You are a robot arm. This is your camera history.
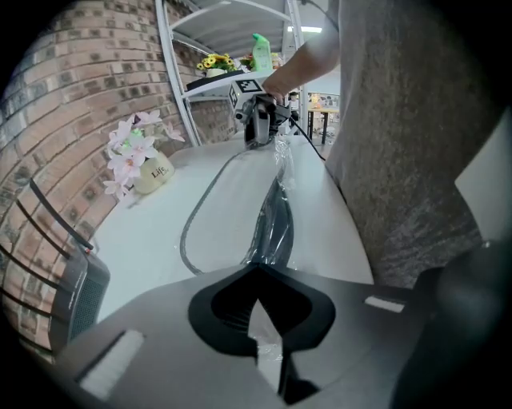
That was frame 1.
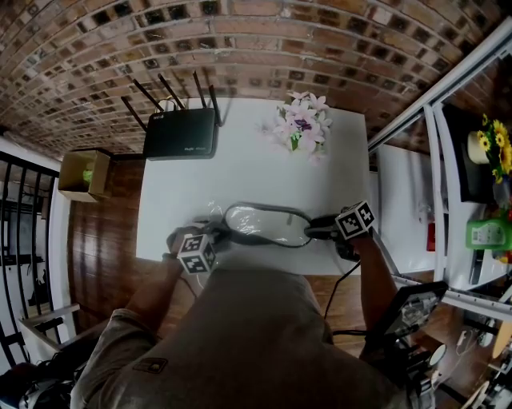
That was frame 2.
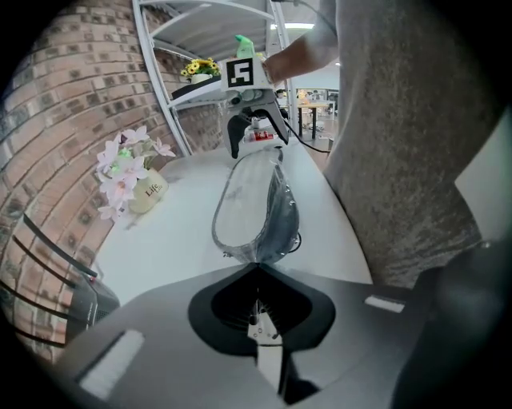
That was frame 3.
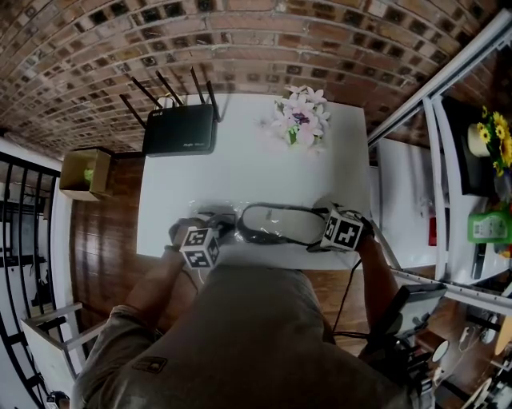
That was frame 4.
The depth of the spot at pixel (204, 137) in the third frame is 871 millimetres.
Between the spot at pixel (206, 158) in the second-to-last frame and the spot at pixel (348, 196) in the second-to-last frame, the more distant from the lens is the spot at pixel (206, 158) in the second-to-last frame.
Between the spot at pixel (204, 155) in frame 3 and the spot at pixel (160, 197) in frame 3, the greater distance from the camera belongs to the spot at pixel (204, 155) in frame 3.
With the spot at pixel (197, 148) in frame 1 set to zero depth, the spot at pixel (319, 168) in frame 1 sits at -235 millimetres.
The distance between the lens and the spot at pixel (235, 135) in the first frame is 1221 millimetres.
